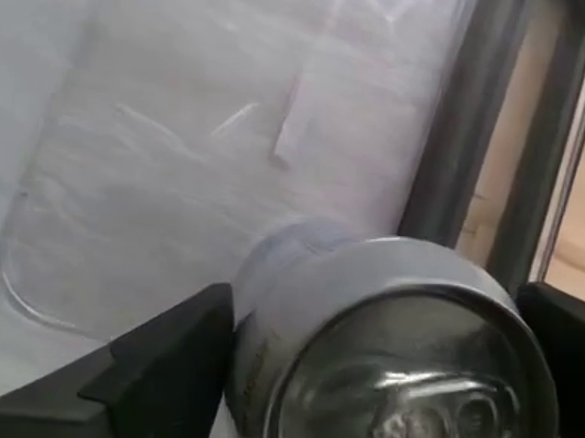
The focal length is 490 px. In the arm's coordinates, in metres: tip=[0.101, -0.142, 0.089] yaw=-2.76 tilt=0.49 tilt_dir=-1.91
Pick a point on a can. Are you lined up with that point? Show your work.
Can: at (391, 389)
Going straight down, the gripper lands at: (380, 303)
Offset right in the picture ≈ -0.009 m, ignoring height (the point only appears right of the landing spot because of the viewpoint)
Offset up in the picture ≈ -0.012 m
Picture right, in the arm's axes = (cos(yaw), sin(yaw)) = (cos(-2.76), sin(-2.76)) = (-0.928, -0.372)
Picture up, in the arm's axes = (-sin(yaw), cos(yaw)) = (0.372, -0.928)
Move = offset right · picture right + offset up · picture up = -0.009 · (-0.928, -0.372) + (-0.012) · (0.372, -0.928) = (0.004, 0.014) m
Target = tip + move = (0.101, -0.142) + (0.004, 0.014) = (0.105, -0.128) m
Length of the move = √(0.004² + 0.014²) = 0.015 m
Lined up (within 0.02 m)? 0.015 < 0.02, so yes
